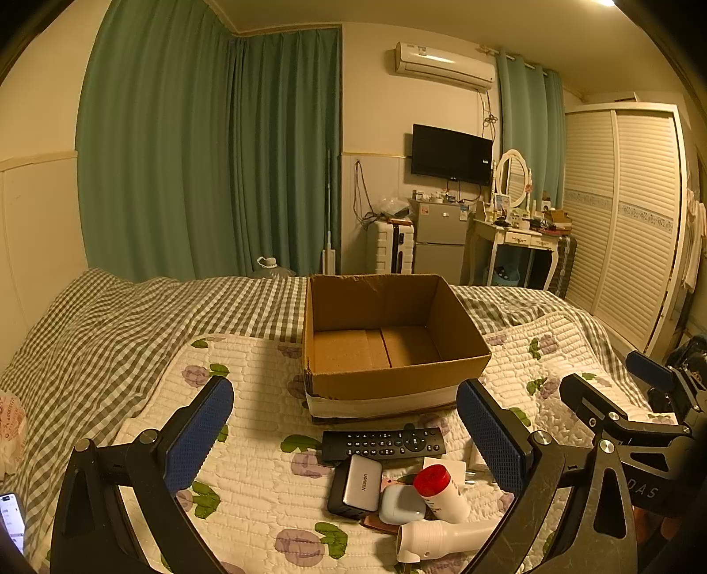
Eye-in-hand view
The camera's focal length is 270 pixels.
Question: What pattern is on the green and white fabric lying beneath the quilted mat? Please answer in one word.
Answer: Checkered

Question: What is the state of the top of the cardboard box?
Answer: Open at the top

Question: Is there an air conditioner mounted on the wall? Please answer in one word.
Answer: Yes

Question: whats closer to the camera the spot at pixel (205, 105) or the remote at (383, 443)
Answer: The remote at (383, 443).

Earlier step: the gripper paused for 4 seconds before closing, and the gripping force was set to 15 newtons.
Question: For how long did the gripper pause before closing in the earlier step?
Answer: The gripper paused for 4 seconds before closing.

